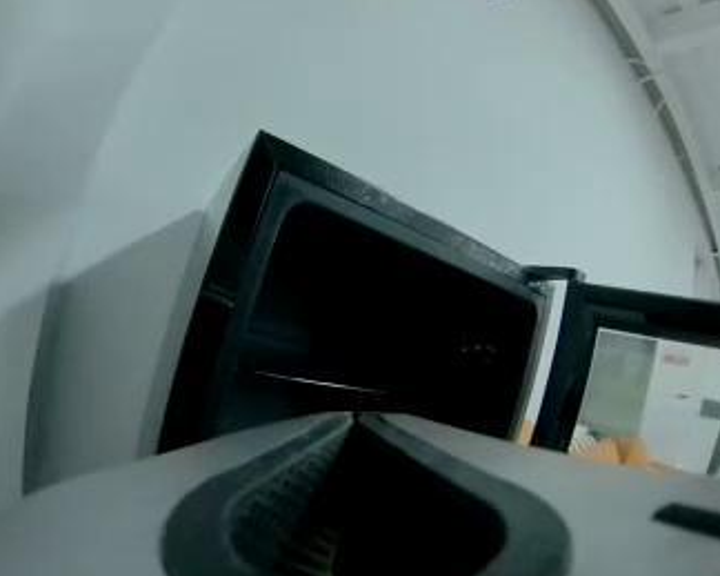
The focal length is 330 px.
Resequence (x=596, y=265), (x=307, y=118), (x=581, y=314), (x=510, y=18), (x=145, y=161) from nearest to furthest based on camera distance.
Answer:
1. (x=581, y=314)
2. (x=145, y=161)
3. (x=307, y=118)
4. (x=510, y=18)
5. (x=596, y=265)

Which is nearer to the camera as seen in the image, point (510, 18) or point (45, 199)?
point (45, 199)

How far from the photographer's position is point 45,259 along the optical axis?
35.6cm

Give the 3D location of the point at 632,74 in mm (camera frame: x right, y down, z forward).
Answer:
(1685, -1235, 1469)

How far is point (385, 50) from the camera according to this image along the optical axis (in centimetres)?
62.0

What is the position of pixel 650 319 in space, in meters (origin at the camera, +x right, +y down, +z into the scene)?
(0.303, 0.041, 0.293)

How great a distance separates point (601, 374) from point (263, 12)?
2.483ft

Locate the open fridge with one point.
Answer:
(367, 319)

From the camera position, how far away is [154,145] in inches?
16.76

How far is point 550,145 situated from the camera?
3.189ft

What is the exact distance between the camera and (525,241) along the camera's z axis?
924 millimetres

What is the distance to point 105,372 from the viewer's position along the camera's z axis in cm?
42.9

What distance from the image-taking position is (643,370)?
11.67 inches

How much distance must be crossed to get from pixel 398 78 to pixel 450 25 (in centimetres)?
28.7

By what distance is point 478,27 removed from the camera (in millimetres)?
771

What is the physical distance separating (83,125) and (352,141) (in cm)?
45.9

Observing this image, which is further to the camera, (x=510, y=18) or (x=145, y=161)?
(x=510, y=18)

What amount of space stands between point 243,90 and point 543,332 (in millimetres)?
572
